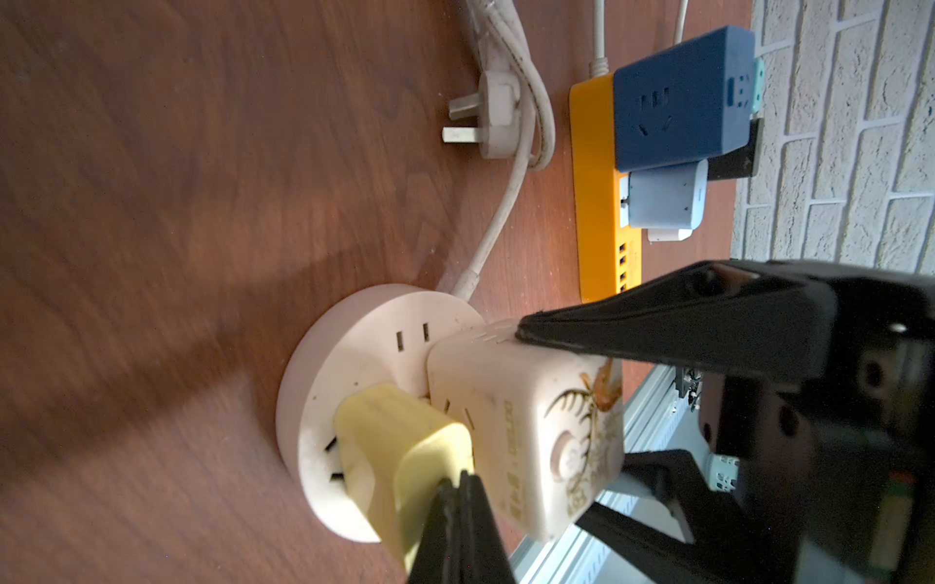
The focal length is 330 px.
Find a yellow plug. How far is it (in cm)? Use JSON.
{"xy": [404, 447], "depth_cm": 8.4}
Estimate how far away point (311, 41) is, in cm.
11.3
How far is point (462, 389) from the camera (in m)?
0.116
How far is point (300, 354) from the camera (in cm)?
11.9
